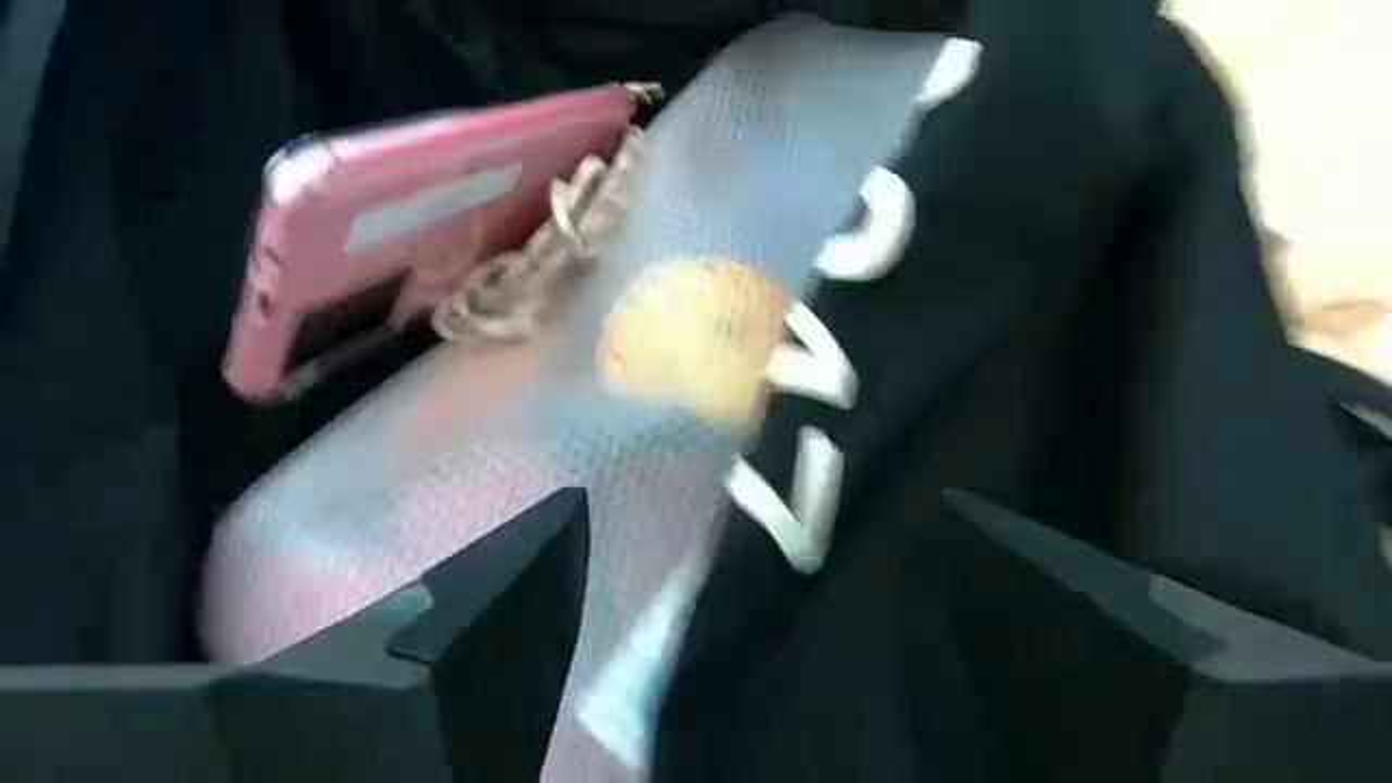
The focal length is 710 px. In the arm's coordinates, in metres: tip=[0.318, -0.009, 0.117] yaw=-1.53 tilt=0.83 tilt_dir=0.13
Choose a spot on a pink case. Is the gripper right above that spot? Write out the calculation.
Pink case: at (403, 199)
Spot straight below the gripper: (768, 535)
Gap right in the image ≈ -0.086 m
Gap up in the image ≈ 0.091 m
Image right, in the arm's axes = (cos(yaw), sin(yaw)) = (cos(-1.53), sin(-1.53)) = (0.041, -0.999)
Image up, in the arm's axes = (-sin(yaw), cos(yaw)) = (0.999, 0.041)
Move = gap right × image right + gap up × image up = -0.086 × (0.041, -0.999) + 0.091 × (0.999, 0.041) = (0.087, 0.090) m
Goal = tip + move = (0.318, -0.009) + (0.087, 0.090) = (0.405, 0.081) m
Distance to move = √(0.087² + 0.090²) = 0.125 m
Lined up (within 0.02 m)? 0.125 ≥ 0.02, so no
